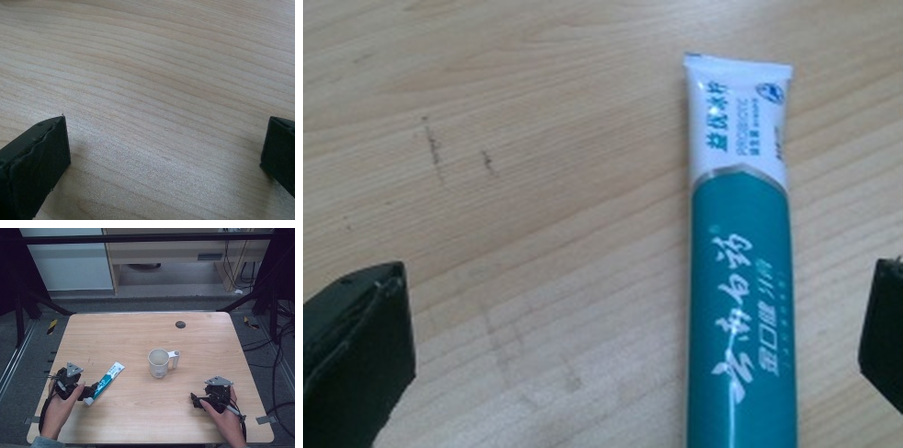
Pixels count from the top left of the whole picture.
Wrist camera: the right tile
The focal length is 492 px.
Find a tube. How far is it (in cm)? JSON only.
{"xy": [741, 320], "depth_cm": 14.7}
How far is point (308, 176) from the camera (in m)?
0.219
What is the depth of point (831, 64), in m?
0.219
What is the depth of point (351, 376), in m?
0.071
